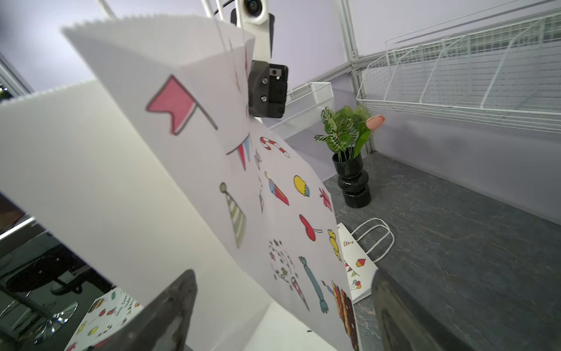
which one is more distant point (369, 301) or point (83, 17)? point (83, 17)
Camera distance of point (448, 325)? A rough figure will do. around 363 millimeters
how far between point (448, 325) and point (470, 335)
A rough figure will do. around 29 millimeters
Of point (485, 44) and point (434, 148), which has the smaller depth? point (485, 44)
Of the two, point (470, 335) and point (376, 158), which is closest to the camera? point (470, 335)
